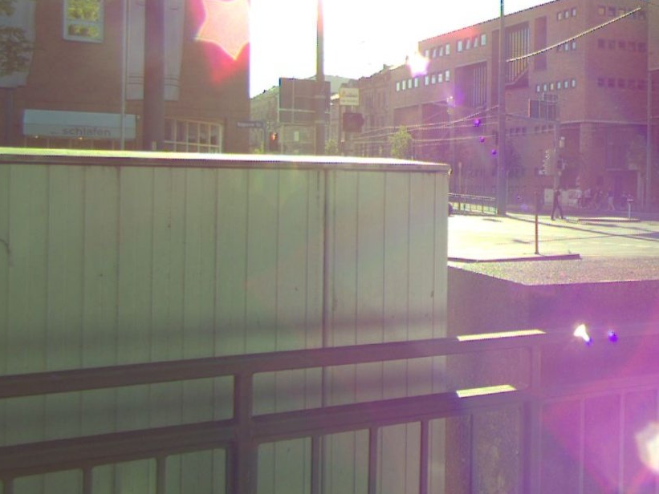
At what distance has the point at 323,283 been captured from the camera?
12.7 m

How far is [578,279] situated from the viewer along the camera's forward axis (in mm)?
12466

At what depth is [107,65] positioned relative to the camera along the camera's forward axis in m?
27.5

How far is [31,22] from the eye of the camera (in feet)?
88.1

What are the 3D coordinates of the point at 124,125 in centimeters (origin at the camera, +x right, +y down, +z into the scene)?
(-637, -381, 2735)

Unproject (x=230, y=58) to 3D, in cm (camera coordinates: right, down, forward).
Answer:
(-332, -628, 2844)

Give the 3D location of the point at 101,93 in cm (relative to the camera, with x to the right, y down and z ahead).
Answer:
(-713, -483, 2751)

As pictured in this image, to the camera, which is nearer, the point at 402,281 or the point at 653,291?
the point at 653,291

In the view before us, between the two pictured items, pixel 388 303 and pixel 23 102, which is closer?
pixel 388 303

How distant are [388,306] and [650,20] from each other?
232 ft

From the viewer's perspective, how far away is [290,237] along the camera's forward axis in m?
25.4

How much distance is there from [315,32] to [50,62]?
10.1 meters

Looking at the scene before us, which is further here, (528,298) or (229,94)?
(229,94)

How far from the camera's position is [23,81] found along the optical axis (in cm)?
2691

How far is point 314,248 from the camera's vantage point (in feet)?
68.1

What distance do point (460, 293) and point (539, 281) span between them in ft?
5.98

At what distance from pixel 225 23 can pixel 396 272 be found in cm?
1716

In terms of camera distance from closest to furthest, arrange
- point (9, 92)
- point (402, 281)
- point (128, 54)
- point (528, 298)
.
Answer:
point (528, 298), point (402, 281), point (128, 54), point (9, 92)

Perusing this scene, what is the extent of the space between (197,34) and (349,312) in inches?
797

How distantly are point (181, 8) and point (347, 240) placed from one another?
10.1 metres

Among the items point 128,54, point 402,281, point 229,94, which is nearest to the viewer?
point 402,281

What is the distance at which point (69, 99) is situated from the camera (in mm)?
27285

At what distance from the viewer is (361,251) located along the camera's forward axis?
64.5ft
